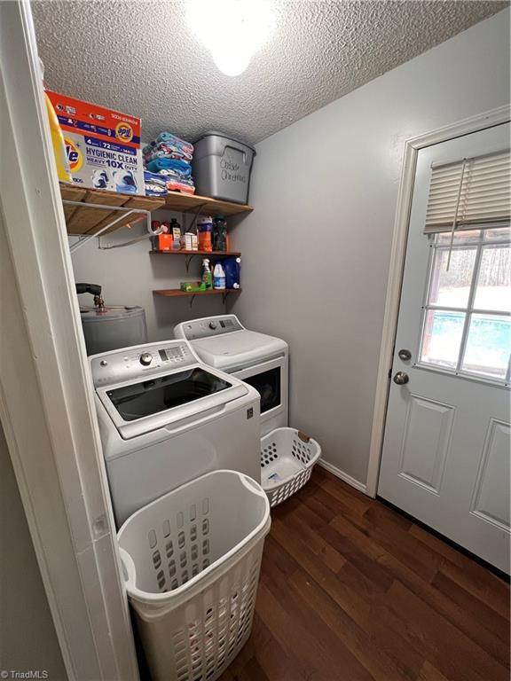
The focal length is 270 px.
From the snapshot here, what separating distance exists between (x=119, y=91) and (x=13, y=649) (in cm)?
211

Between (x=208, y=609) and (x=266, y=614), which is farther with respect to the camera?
(x=266, y=614)

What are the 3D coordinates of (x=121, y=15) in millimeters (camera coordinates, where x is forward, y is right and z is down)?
(990, -493, -1191)

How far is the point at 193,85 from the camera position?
1358 mm

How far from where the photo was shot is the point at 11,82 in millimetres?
356

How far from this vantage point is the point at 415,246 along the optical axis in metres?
1.37

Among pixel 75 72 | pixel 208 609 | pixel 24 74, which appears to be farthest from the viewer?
pixel 75 72

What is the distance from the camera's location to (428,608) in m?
1.19

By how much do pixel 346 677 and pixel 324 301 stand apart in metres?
1.71

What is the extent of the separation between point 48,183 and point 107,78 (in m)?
1.42

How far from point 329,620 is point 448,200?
1927 millimetres

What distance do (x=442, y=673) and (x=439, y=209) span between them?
6.15 feet

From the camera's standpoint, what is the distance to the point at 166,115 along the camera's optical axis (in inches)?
63.4

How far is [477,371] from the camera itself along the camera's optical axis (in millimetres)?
1275

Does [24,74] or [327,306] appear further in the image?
[327,306]

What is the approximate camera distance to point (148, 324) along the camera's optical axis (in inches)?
86.0

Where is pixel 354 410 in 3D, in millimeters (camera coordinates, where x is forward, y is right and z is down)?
(1767, 647, 461)

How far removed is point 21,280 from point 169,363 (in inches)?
45.9

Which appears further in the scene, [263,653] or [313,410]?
[313,410]

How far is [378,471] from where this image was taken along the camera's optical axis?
67.2 inches

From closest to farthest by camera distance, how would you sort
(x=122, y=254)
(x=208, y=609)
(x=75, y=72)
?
(x=208, y=609) < (x=75, y=72) < (x=122, y=254)

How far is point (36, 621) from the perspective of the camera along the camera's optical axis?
57 cm

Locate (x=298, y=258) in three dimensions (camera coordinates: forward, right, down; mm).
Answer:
(1889, 301, -574)
